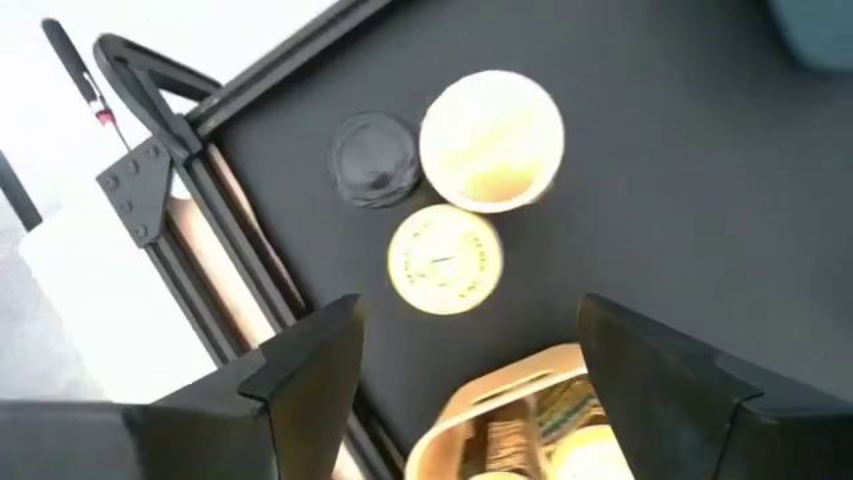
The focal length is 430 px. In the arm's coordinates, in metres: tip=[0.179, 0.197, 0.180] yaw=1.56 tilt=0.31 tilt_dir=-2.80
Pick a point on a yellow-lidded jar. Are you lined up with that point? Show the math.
Yellow-lidded jar: at (445, 252)
Where the gripper would land: (474, 276)
Offset right in the picture: about -0.012 m
Offset up in the picture: about 0.011 m
Picture right, in the arm's axes = (cos(yaw), sin(yaw)) = (cos(1.56), sin(1.56)) = (0.011, 1.000)
Picture up, in the arm's axes = (-sin(yaw), cos(yaw)) = (-1.000, 0.011)
Move = offset right * picture right + offset up * picture up = -0.012 * (0.011, 1.000) + 0.011 * (-1.000, 0.011) = (-0.011, -0.012) m
New position = tip + move = (0.179, 0.197) + (-0.011, -0.012) = (0.168, 0.185) m
Distance to move = sqrt((-0.011)^2 + (-0.012)^2) = 0.016 m
Lined up (within 0.02 m)? 0.016 < 0.02, so yes
